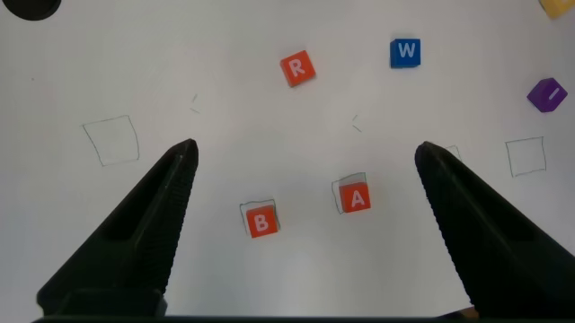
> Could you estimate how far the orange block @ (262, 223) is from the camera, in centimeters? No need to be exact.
32
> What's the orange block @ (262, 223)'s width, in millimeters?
31
